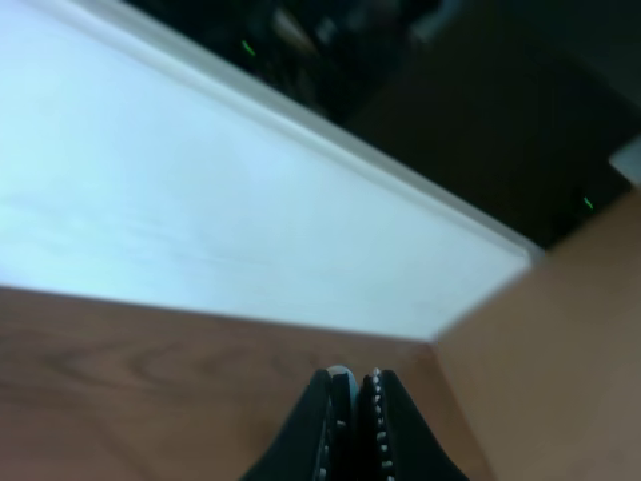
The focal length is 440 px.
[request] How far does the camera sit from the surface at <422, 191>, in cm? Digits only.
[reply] 70.5
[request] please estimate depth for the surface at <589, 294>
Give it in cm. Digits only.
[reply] 93.3
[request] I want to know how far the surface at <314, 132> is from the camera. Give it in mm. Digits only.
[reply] 551
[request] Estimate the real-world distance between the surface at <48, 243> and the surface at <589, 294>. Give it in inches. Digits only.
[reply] 40.1
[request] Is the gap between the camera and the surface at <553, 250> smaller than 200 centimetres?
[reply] yes
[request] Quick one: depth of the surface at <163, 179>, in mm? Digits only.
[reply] 529
